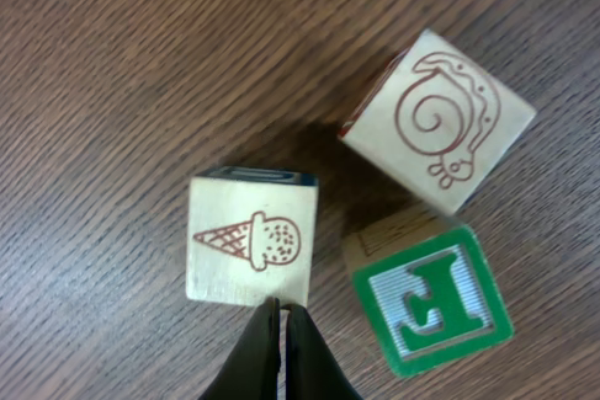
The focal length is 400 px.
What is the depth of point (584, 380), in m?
0.12
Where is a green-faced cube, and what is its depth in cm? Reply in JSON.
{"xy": [426, 289], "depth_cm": 9.2}
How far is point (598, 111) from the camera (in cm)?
11.1
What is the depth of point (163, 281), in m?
0.13
